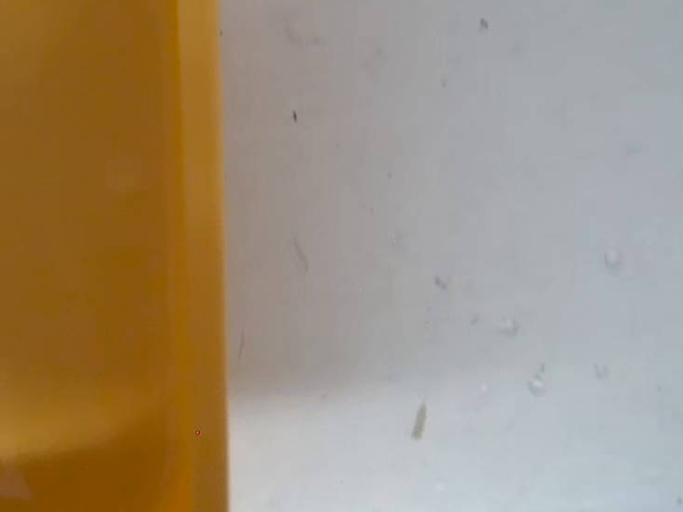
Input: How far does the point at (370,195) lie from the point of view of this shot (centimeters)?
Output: around 15.6cm
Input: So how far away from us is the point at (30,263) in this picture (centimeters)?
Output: around 14.2cm
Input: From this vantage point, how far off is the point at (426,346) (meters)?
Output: around 0.158m
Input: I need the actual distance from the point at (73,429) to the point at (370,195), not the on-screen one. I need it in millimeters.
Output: around 90mm
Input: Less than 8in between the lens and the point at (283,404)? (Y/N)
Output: Y
